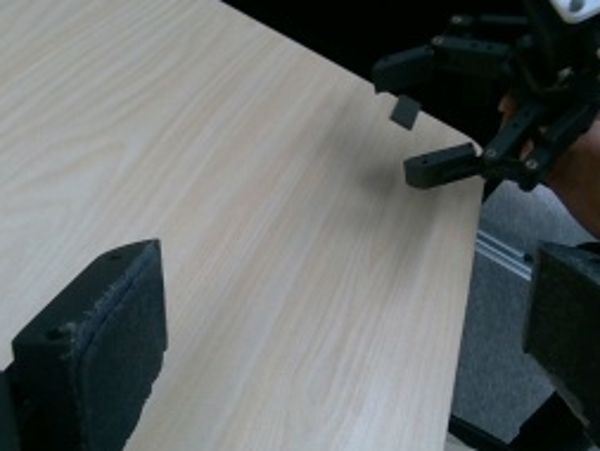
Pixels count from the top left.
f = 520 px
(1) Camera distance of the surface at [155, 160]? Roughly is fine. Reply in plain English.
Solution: Its depth is about 317mm.
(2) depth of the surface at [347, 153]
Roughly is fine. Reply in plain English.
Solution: It's 393mm away.
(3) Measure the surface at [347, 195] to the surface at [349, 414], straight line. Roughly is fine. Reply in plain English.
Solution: I get 158mm.
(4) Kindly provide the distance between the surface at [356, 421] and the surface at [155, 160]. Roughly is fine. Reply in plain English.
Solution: Estimated: 192mm.
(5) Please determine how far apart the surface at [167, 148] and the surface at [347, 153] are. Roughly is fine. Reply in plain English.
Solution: Roughly 137mm.
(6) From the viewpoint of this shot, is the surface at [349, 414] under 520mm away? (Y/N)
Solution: Y.
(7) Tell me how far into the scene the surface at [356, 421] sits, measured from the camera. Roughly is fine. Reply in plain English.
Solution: Around 249mm.
